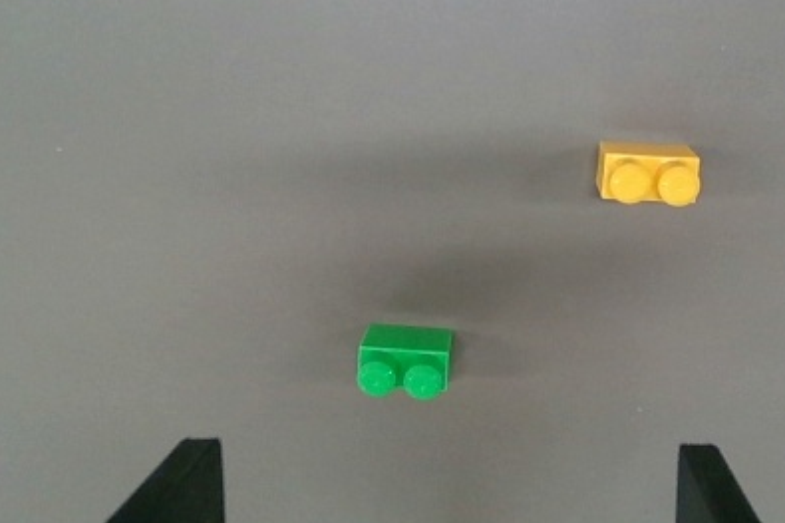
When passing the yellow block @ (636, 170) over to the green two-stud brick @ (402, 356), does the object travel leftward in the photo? Yes.
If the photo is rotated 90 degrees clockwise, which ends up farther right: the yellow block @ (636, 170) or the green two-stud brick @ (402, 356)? The yellow block.
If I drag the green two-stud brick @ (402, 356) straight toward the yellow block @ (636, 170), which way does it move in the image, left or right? Right.
